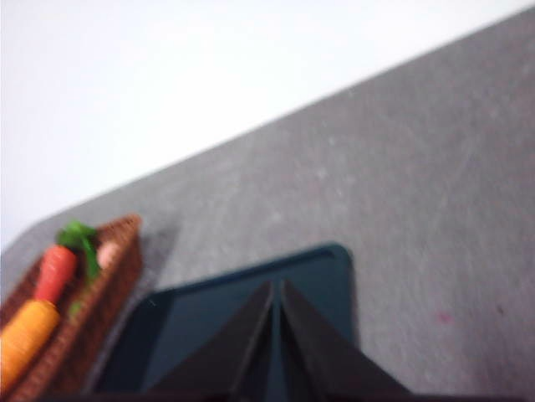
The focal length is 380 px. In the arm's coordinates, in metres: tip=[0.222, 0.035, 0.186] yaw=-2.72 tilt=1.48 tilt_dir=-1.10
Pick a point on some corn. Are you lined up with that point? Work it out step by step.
Corn: at (22, 342)
Spot straight below the gripper: below the picture
Offset right in the picture: about -0.376 m
Offset up in the picture: about 0.212 m
Picture right, in the arm's axes = (cos(yaw), sin(yaw)) = (cos(-2.72), sin(-2.72)) = (-0.912, -0.409)
Picture up, in the arm's axes = (-sin(yaw), cos(yaw)) = (0.409, -0.912)
Move = offset right * picture right + offset up * picture up = -0.376 * (-0.912, -0.409) + 0.212 * (0.409, -0.912) = (0.430, -0.040) m
Target = tip + move = (0.222, 0.035) + (0.430, -0.040) = (0.652, -0.005) m
Distance to move = sqrt(0.430^2 + (-0.040)^2) = 0.432 m
Lined up (within 0.02 m)? 0.432 >= 0.02, so no
